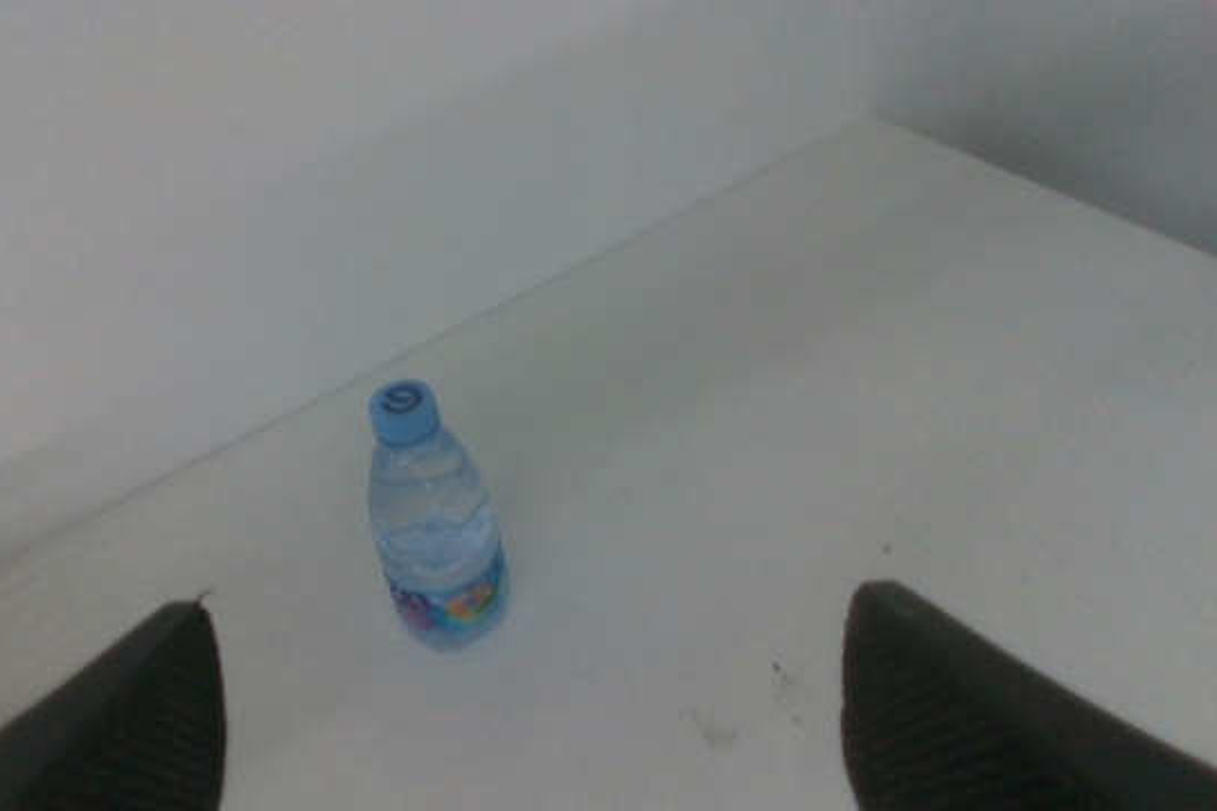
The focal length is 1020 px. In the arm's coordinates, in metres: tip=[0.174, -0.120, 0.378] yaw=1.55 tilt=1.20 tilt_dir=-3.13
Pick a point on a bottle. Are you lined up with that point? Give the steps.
Bottle: pixel (431, 510)
Going straight down, the gripper lands: below the image
Gap right in the image ≈ -0.060 m
Gap up in the image ≈ 0.260 m
Image right, in the arm's axes = (cos(yaw), sin(yaw)) = (cos(1.55), sin(1.55)) = (0.021, 1.000)
Image up, in the arm's axes = (-sin(yaw), cos(yaw)) = (-1.000, 0.021)
Move = gap right * image right + gap up * image up = -0.060 * (0.021, 1.000) + 0.260 * (-1.000, 0.021) = (-0.261, -0.055) m
Goal = tip + move = (0.174, -0.120) + (-0.261, -0.055) = (-0.087, -0.175) m
Distance to move = sqrt((-0.261)^2 + (-0.055)^2) = 0.267 m
Lined up (within 0.02 m)? 0.267 >= 0.02, so no
